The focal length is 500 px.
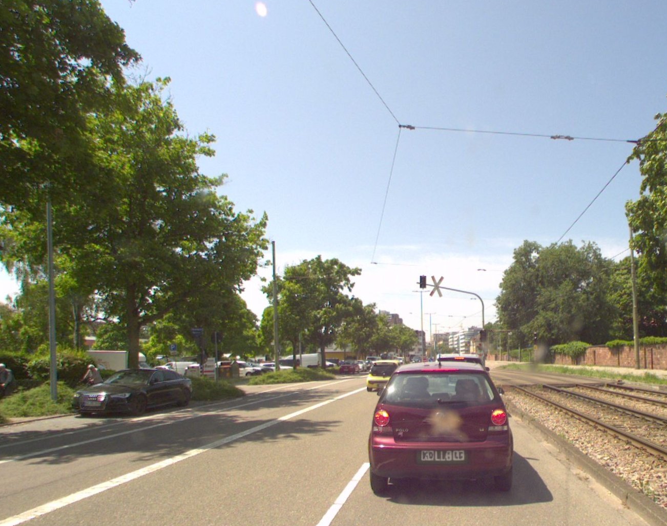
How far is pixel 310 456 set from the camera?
7.59m

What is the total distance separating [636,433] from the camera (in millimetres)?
8388

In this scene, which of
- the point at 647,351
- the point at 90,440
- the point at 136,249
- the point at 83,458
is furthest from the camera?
the point at 647,351

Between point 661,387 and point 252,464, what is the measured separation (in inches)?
681

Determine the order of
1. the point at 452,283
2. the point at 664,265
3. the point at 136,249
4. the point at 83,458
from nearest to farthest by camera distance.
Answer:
the point at 83,458
the point at 136,249
the point at 664,265
the point at 452,283

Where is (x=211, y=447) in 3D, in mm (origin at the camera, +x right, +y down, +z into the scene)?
(-2029, 3123, 8674)

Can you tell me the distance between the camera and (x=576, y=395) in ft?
52.9

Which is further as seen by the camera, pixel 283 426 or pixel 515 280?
pixel 515 280

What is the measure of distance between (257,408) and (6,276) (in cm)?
2126

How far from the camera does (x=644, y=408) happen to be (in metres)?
11.8

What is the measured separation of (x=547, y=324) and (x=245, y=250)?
5158 centimetres

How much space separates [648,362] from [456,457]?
34266 millimetres

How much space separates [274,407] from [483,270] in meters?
12.9

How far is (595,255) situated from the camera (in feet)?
216

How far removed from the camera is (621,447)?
23.2 feet

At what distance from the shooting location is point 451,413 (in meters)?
4.99

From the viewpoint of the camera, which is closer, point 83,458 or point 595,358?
point 83,458

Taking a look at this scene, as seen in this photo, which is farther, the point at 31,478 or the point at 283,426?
the point at 283,426

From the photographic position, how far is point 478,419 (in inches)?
194

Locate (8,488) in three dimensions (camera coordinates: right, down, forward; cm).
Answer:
(-386, 275, 658)

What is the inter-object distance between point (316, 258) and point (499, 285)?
34.7m

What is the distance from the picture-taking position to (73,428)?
14.2 metres

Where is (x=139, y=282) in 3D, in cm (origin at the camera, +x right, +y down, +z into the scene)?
(-744, 95, 2201)
